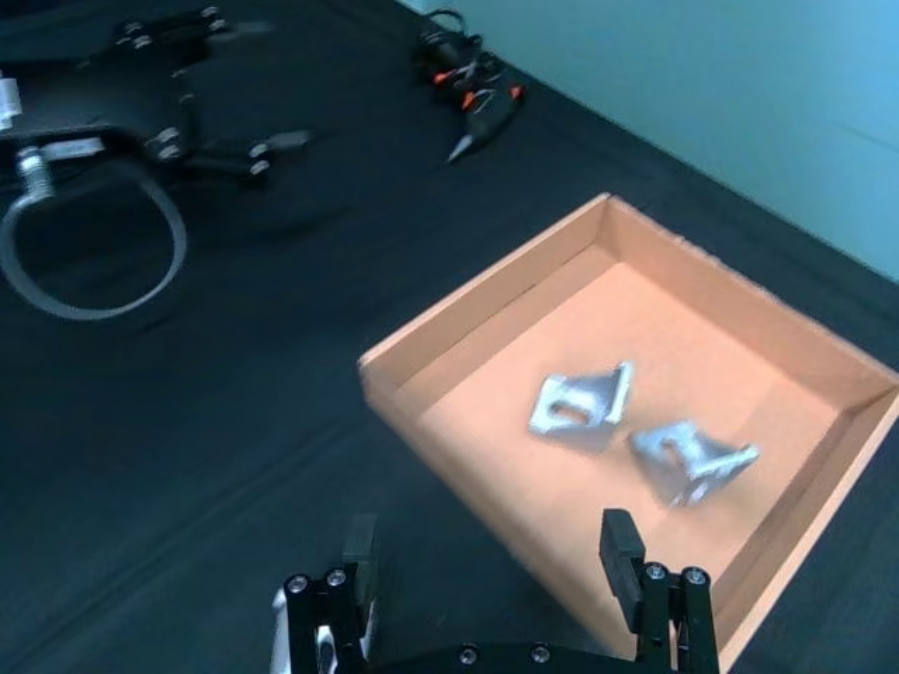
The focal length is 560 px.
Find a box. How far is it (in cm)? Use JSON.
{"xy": [607, 288], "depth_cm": 36.2}
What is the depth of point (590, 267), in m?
0.373
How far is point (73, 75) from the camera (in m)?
0.262
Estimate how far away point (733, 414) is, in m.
0.309
